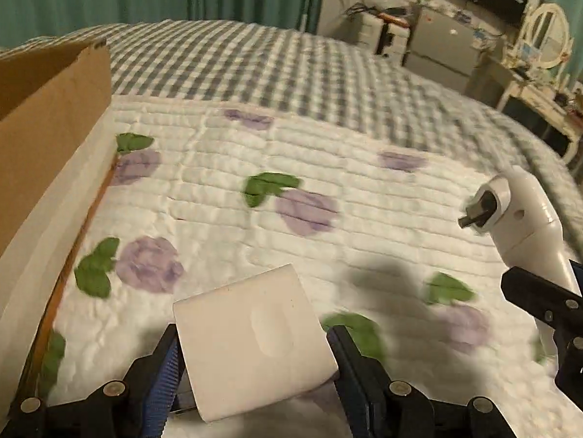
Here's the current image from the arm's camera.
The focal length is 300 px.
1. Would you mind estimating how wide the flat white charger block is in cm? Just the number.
4.8
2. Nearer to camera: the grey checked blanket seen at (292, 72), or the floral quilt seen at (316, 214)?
floral quilt
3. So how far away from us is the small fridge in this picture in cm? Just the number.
103.7
